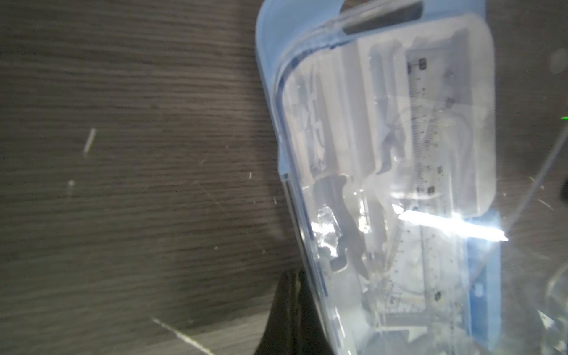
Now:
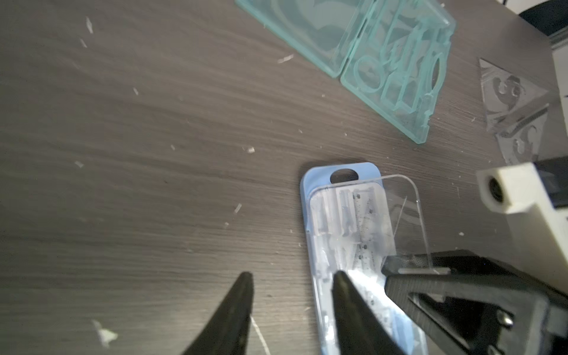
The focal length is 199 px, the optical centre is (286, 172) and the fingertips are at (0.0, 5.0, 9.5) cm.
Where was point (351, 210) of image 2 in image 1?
[401, 105]
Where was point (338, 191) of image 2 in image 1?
[367, 51]
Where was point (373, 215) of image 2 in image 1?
[454, 113]
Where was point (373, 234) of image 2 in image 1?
[452, 158]
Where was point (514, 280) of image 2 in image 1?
out of view
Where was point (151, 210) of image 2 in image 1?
out of view
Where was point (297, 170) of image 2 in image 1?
[239, 10]
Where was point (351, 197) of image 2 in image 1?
[404, 68]
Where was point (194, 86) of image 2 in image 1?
out of view
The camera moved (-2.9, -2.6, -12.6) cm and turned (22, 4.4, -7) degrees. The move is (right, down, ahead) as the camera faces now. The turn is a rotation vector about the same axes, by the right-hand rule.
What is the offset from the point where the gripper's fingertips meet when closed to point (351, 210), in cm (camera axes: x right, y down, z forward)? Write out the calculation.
Same point in image 1: (401, 105)
Lens distortion: small
With the camera's turn undone = (401, 105) rotated by (-22, -4.4, 7) degrees = (380, 197)
Shift in x = 380 − 351 = 29 px
Pixels from centre = 380 − 286 = 94 px
Depth = (focal length × move right − pixels from centre × move ahead) ÷ shift = (199 × (-2.9) − 94 × (-12.6)) ÷ 29 = (-577.1 − (-1184.4)) ÷ 29 = 607.3 ÷ 29 = 20.9 cm
Right of the camera ≈ 6.8 cm
Down from the camera ≈ 3.7 cm
Offset = (right, down, depth) − fingertips = (6.8, 3.7, 20.9) − (0.0, 5.0, 9.5) = (6.8, -1.3, 11.4) cm
Between the fingers? no
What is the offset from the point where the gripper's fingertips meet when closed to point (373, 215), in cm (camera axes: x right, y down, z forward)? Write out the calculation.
Same point in image 1: (454, 113)
Lens distortion: small
With the camera's turn undone = (454, 113) rotated by (-22, -4.4, 7) degrees = (428, 210)
Shift in x = 428 − 373 = 55 px
Pixels from centre = 428 − 286 = 142 px
Depth = (focal length × move right − pixels from centre × move ahead) ÷ shift = (199 × (-2.9) − 142 × (-12.6)) ÷ 55 = (-577.1 − (-1789.2)) ÷ 55 = 1212.1 ÷ 55 = 22.0 cm
Right of the camera ≈ 9.6 cm
Down from the camera ≈ 4.5 cm
Offset = (right, down, depth) − fingertips = (9.6, 4.5, 22.0) − (0.0, 5.0, 9.5) = (9.6, -0.5, 12.5) cm
Between the fingers? no
